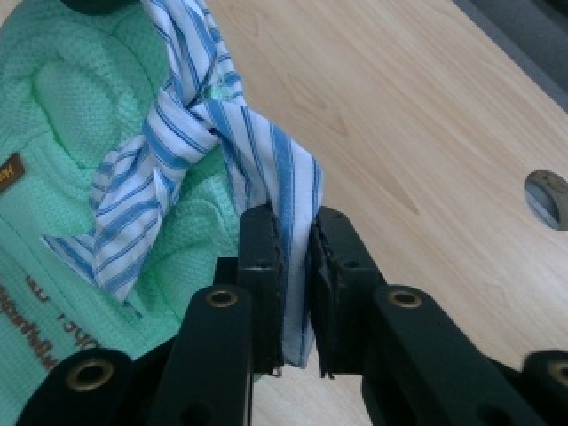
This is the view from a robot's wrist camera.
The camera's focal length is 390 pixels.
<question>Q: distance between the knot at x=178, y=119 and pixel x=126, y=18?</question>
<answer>roughly 3.8 centimetres</answer>
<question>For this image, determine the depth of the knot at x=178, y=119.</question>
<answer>roughly 8.8 centimetres</answer>
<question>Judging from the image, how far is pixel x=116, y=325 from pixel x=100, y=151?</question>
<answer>roughly 6.7 centimetres</answer>
